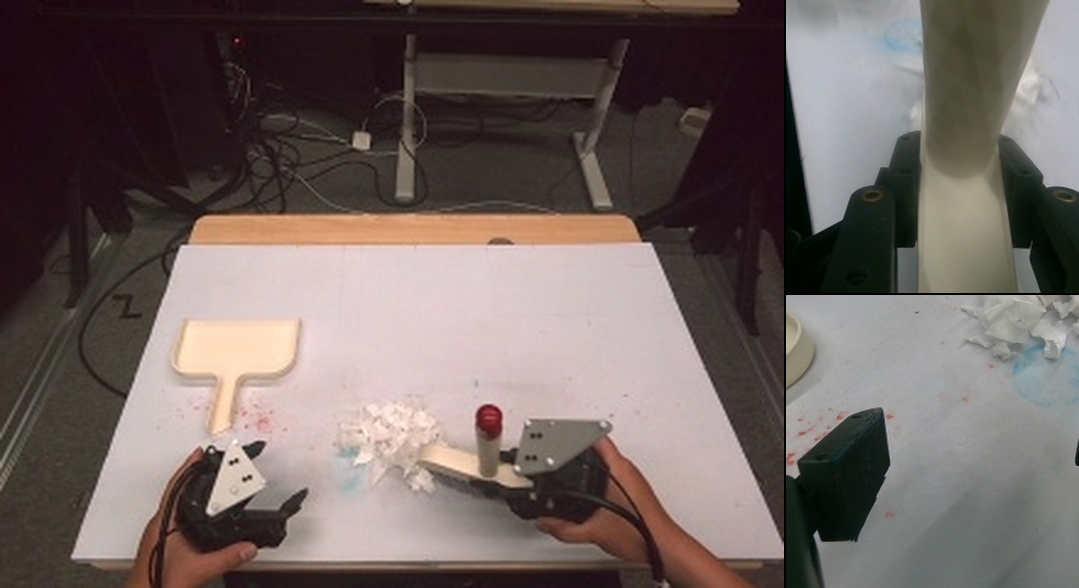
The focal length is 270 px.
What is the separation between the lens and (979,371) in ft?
0.531

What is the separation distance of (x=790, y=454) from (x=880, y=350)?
3.52 inches

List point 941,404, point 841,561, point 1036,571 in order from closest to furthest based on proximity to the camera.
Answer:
point 1036,571
point 841,561
point 941,404

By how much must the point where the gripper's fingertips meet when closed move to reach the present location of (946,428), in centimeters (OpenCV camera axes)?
(-1.2, -0.3, 4.1)

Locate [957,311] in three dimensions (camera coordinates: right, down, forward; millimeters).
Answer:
(19, -97, 195)

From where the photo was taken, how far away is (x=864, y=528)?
0.430 ft

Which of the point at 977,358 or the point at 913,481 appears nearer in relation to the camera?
the point at 913,481

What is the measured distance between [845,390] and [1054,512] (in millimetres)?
146

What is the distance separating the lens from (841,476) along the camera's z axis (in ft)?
0.252

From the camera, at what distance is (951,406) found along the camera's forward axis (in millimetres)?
154

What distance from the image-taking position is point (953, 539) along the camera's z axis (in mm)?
118

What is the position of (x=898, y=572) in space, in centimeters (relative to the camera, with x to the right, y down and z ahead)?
(-1.4, 5.7, 11.7)

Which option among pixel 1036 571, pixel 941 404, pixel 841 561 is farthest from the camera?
pixel 941 404

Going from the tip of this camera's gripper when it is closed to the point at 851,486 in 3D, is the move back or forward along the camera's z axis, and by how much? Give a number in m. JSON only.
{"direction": "back", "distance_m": 0.024}

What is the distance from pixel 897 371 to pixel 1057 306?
0.388 feet

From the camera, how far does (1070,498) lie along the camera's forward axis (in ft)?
0.368

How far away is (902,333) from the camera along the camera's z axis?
7.79 inches

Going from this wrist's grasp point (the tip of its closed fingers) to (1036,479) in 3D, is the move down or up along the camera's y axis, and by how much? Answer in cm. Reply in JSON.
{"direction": "down", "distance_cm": 2.3}

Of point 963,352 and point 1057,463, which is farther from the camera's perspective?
point 963,352

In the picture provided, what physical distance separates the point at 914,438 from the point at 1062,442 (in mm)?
78

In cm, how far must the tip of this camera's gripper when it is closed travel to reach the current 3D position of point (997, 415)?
4.2

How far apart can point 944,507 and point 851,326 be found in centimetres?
16.7

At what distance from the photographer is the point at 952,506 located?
12.5 cm

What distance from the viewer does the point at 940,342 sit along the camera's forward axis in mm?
184

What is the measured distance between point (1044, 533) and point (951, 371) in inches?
4.28

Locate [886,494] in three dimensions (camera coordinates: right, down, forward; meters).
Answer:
(-0.022, 0.027, 0.137)

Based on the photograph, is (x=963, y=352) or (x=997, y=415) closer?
(x=997, y=415)
